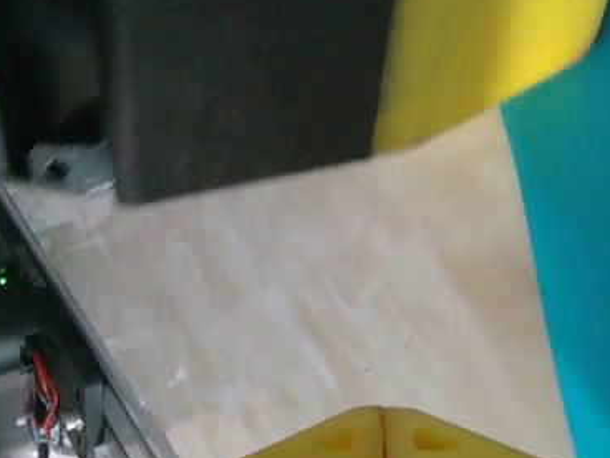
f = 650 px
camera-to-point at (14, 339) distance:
15.2 in
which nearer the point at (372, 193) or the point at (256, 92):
the point at (256, 92)
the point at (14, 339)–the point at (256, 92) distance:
14.1 in
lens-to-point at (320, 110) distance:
2.9 in
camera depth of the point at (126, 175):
3.0 in
